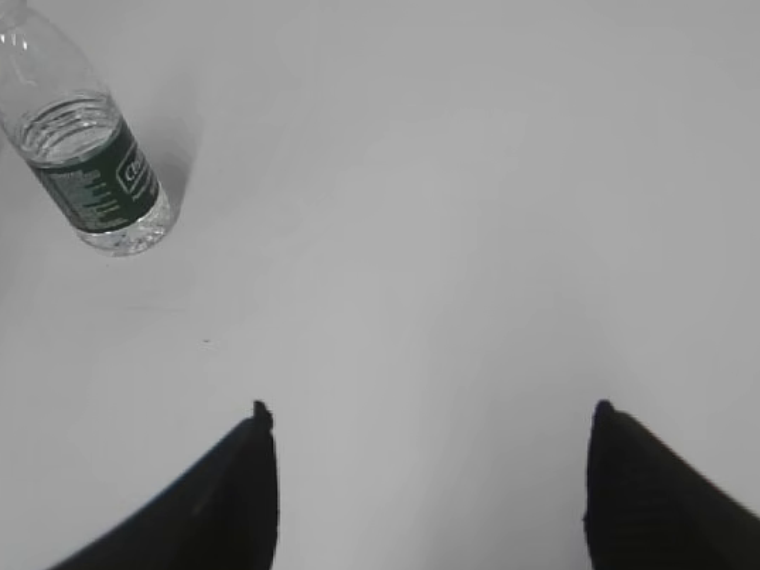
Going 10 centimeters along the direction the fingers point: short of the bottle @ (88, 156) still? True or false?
true

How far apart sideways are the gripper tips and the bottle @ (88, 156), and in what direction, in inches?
left: 7 inches

